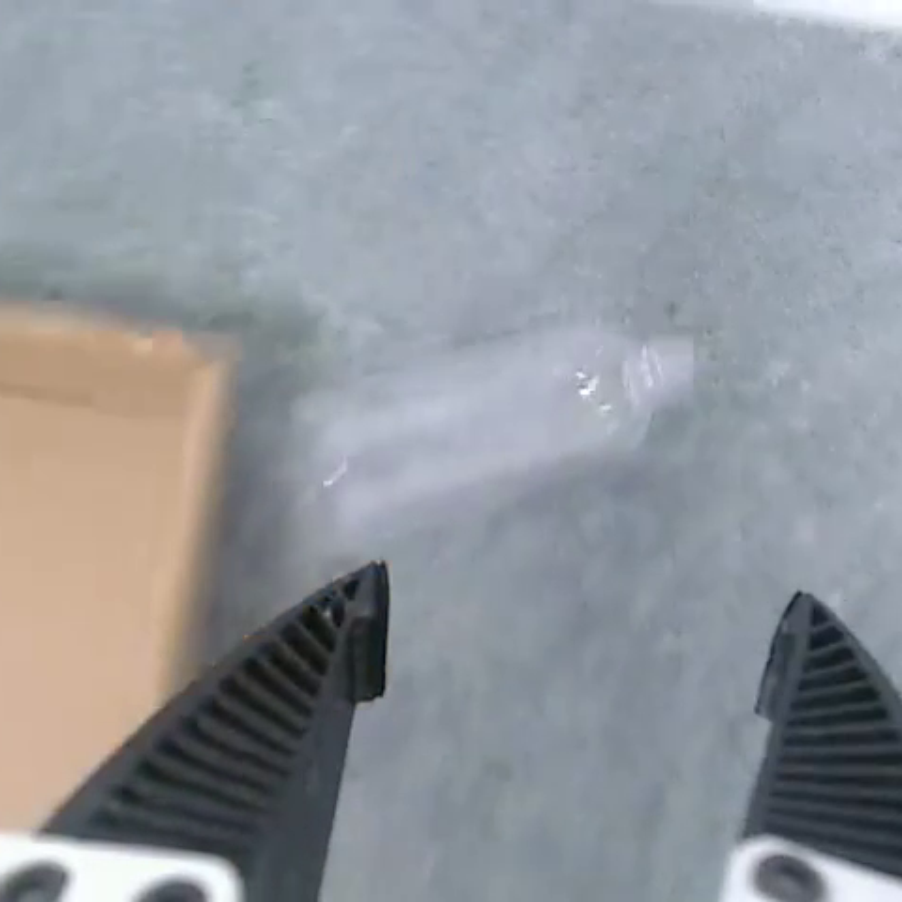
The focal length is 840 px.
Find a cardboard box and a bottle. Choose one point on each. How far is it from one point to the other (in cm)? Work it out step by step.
Cardboard box: at (36, 451), depth ≈ 23.1 cm
Bottle: at (404, 450), depth ≈ 24.6 cm
Gap across the image ≈ 9.9 cm
Depth gap = 24.6 - 23.1 = 1.5 cm
Straight-line distance = √(gap across the image² + depth gap²) = √(9.9² + 1.5²) = 10.0 cm
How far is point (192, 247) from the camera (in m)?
0.252
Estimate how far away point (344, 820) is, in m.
0.223
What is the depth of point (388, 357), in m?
0.252
